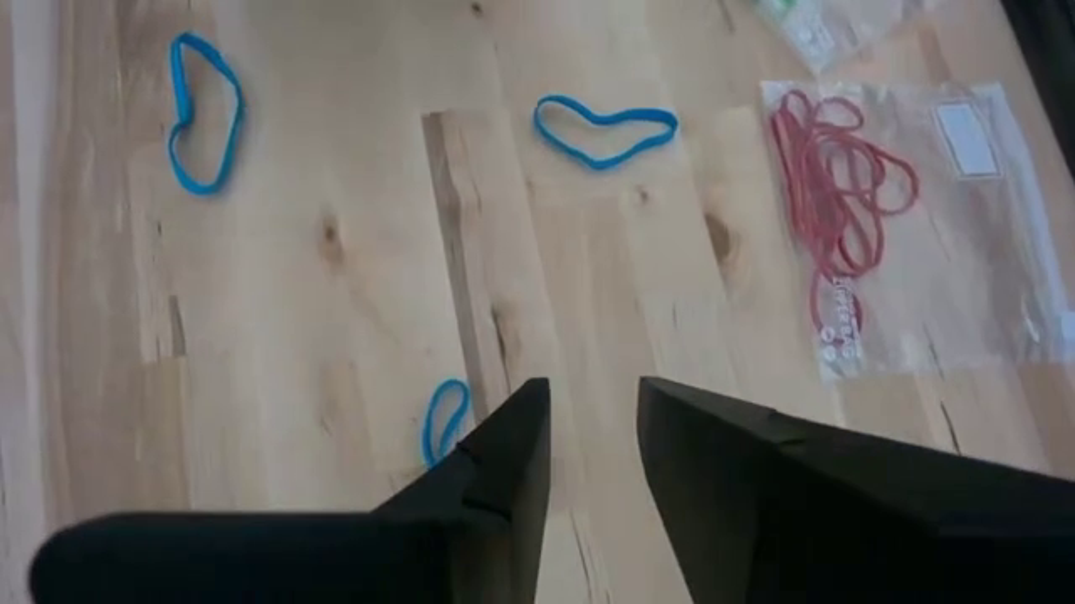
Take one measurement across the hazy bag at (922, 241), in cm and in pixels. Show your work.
True span ≈ 15.9 cm
Endpoints: (891, 88), (948, 367)
Apparent span = sqrt((948 - 891)^2 + (367 - 88)^2) = 285 px
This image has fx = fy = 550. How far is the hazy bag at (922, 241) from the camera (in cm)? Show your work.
Depth = focal length * true span / apparent span = 550 * 15.9 / 285 = 30.7 cm
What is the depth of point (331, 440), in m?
0.23
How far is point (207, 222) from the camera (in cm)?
24.4
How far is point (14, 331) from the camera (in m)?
0.23
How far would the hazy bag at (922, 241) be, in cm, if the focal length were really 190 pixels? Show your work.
Depth = focal length * true span / apparent span = 190 * 15.9 / 285 = 10.6 cm
